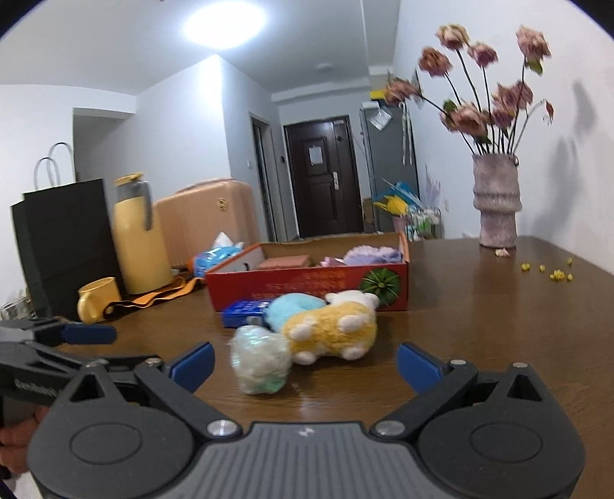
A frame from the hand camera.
Which of the yellow-and-white plush at <334, 329> or the yellow mug at <96, 297> is the shorter distance from the camera?
the yellow-and-white plush

Compute the depth of the yellow jug at <138, 234> in camera coordinates.
~24 in

What's the 3D distance the blue packet at <243, 311> to the yellow mug at <96, 297>?
~14 in

is the camera less than 20 in away from the red cardboard box at <307, 286>
Return a boolean.
true

Depth estimate for the surface at <528, 128>, please.
~23 in

How far back from the lens is the blue packet at <243, 311>?
~16 in

Give the depth of the surface at <155, 198> relative to the camera.
~122 in

